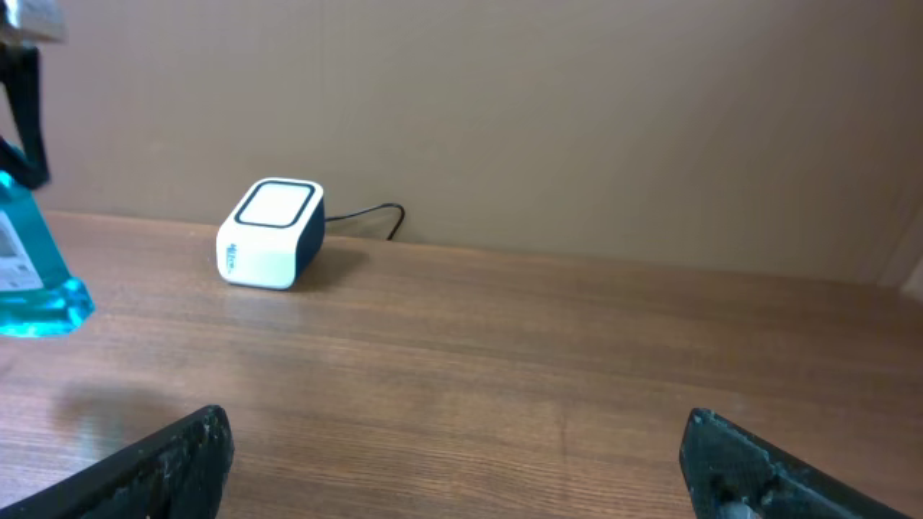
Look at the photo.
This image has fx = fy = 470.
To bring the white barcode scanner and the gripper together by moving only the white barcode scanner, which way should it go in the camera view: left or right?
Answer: Right.
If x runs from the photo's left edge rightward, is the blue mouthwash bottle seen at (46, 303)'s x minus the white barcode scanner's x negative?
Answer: Yes.
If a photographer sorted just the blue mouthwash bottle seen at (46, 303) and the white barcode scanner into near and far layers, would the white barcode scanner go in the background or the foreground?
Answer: The background.
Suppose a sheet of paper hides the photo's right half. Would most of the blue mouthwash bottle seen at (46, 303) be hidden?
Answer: No.
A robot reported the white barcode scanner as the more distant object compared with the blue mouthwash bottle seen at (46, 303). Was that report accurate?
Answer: Yes.
